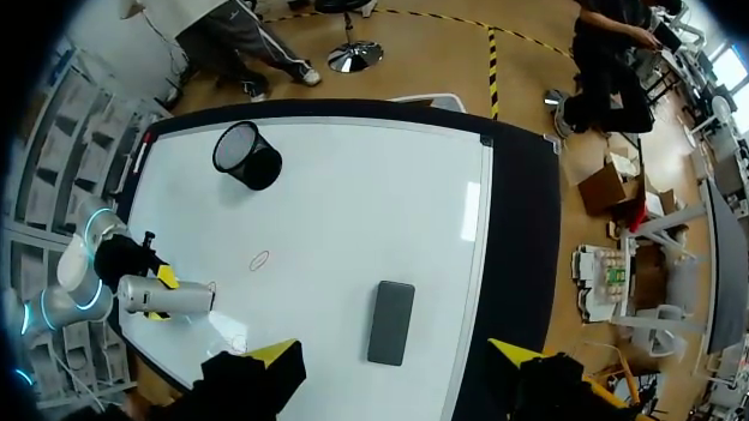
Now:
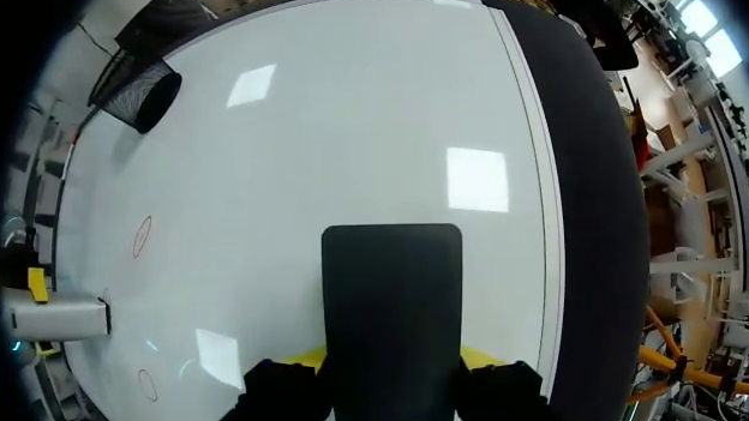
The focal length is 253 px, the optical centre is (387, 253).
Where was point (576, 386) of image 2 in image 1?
[480, 376]
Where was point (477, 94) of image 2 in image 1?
[451, 225]
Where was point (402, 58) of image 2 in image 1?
[418, 197]
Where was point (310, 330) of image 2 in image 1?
[358, 322]
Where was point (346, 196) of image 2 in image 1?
[382, 270]
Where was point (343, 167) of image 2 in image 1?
[383, 257]
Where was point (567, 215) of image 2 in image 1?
[482, 290]
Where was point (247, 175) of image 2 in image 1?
[337, 250]
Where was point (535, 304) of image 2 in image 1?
[456, 328]
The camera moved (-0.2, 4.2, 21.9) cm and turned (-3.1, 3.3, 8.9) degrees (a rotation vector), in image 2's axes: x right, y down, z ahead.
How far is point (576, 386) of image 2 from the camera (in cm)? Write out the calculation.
In image 1: (480, 376)
Lens distortion: too large to triangulate
Depth by eye ≈ 13.7 cm
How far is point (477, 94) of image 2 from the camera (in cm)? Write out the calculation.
In image 1: (451, 225)
Lens distortion: too large to triangulate
Depth by eye ≈ 15.0 cm
